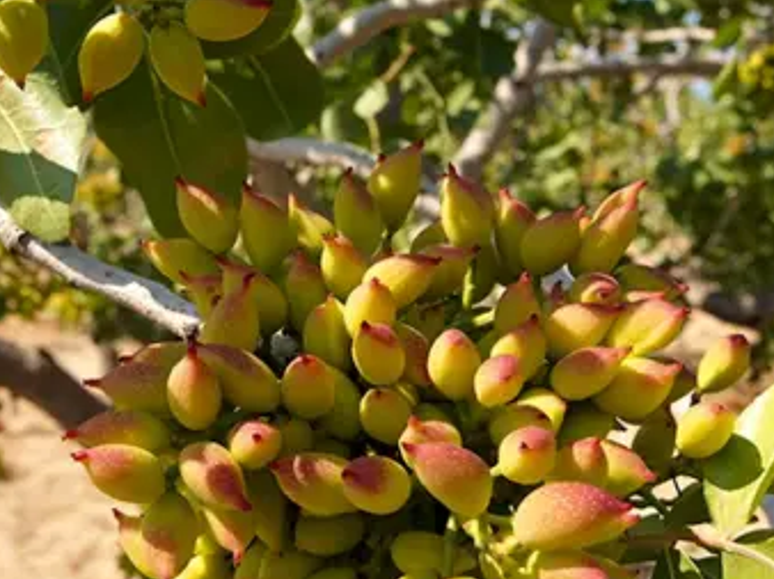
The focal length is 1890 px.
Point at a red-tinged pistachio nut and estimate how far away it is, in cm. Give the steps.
Location: (571, 516)
Edges: (514, 520), (635, 513)
Span in the image = √((635 − 514)² + (520 − 513)²) = 121 px
Real span ≈ 2.2 cm
Distance = focal length × real span / span in the image = 1890 × 2.2 / 121 = 34.4 cm
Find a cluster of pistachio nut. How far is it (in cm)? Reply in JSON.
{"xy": [408, 477], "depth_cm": 37.0}
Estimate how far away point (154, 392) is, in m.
0.38
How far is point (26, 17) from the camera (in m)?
0.39
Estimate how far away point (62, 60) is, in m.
0.45
